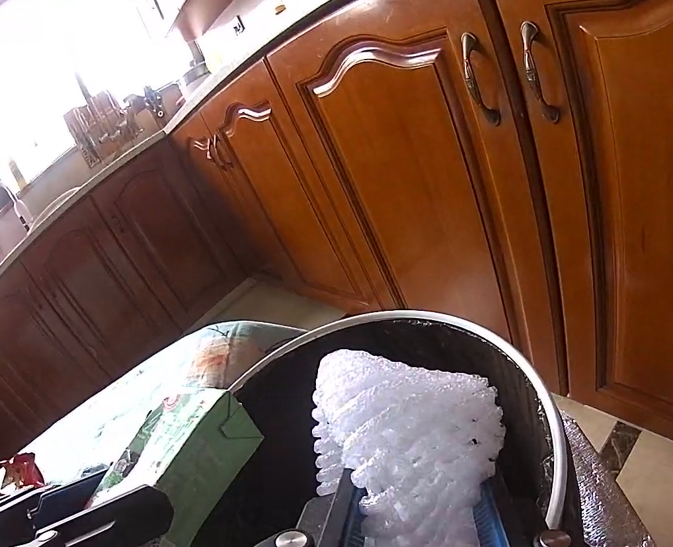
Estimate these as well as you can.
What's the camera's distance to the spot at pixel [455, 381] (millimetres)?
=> Depth: 119 mm.
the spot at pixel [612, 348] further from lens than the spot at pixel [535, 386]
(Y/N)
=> Y
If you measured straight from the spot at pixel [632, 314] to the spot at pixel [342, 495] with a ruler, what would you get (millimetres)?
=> Just about 462 mm.
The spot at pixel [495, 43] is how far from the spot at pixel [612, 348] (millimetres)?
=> approx 411 mm
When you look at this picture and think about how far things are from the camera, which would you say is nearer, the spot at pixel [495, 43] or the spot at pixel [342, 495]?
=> The spot at pixel [342, 495], it seems.
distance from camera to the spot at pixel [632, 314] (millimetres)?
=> The spot at pixel [632, 314] sits about 395 mm away.
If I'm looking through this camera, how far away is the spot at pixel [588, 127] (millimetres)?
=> Around 324 mm.
